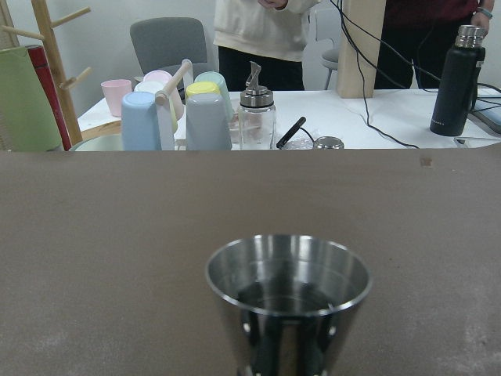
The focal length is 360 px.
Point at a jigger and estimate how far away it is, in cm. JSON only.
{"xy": [291, 291], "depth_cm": 22.8}
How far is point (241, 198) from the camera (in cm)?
40.5
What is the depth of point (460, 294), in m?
0.28
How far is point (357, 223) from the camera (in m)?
0.36
